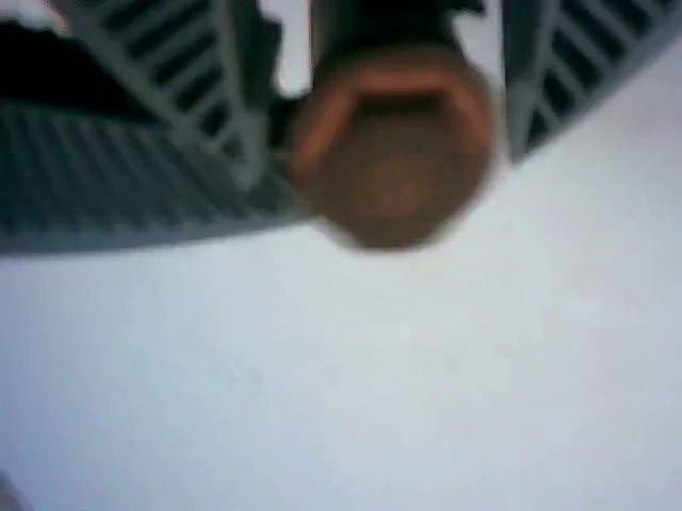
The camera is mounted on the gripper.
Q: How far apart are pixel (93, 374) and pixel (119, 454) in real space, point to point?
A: 3.1 cm.
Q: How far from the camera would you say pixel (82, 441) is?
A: 16.9 cm.
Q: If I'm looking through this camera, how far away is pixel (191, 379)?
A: 18.7 cm.
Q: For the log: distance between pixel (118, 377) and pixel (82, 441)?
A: 2.4 cm.
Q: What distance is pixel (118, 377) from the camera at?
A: 18.1 cm.
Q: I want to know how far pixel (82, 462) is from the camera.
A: 16.7 cm.
